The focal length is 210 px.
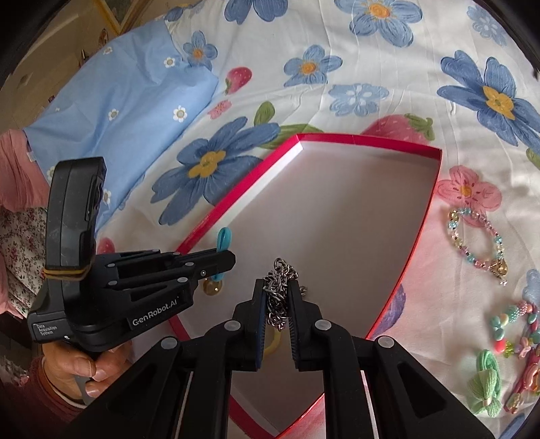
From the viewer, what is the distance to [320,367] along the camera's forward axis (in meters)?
0.062

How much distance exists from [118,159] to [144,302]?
0.551 metres

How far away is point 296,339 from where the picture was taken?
0.071 meters

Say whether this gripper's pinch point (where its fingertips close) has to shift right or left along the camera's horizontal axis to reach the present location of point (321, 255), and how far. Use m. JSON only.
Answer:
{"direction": "right", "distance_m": 0.040}

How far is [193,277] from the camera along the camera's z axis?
0.144 m

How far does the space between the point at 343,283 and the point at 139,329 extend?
0.466 feet

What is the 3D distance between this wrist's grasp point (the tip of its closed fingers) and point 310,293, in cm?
4.2

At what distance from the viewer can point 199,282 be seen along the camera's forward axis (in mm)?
215

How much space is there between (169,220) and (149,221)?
0.062 meters

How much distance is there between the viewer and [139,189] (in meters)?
0.437

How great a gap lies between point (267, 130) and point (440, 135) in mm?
288

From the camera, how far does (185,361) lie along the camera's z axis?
0.058 meters

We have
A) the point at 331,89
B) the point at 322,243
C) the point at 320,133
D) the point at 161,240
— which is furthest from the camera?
the point at 331,89

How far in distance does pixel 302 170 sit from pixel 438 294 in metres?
0.216

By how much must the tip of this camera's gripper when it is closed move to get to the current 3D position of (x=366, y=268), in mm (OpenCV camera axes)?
(71, -7, 20)

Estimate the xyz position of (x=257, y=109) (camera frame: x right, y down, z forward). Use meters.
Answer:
(-0.037, -0.268, 0.404)

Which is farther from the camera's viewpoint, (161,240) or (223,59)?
(223,59)

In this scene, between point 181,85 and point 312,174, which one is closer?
point 312,174

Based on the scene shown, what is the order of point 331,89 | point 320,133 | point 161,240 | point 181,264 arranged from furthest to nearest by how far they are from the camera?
point 331,89, point 161,240, point 320,133, point 181,264

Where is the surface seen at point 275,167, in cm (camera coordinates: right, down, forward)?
(0.2, -8.9, 28.3)

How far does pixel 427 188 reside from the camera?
162 millimetres

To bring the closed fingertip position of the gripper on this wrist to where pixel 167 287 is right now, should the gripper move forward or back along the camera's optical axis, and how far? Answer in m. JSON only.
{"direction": "back", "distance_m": 0.018}

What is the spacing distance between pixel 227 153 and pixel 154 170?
0.823 feet

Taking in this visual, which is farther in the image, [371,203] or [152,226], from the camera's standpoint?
[152,226]

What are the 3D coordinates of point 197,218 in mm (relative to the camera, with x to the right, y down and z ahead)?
(-108, -17, 280)

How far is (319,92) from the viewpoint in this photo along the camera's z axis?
0.328 metres

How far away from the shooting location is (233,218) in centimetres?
26.0
